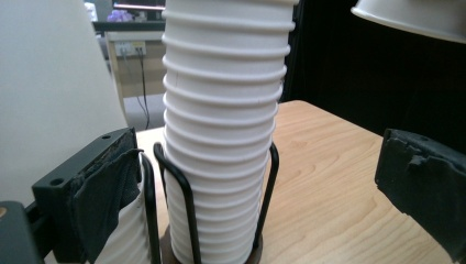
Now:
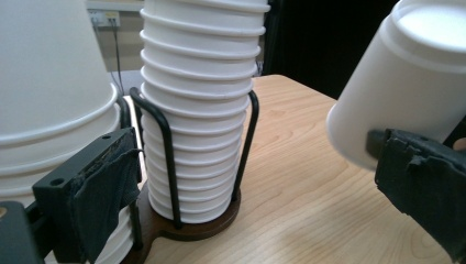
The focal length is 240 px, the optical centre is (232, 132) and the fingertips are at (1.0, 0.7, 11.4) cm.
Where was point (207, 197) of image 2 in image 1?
[228, 239]
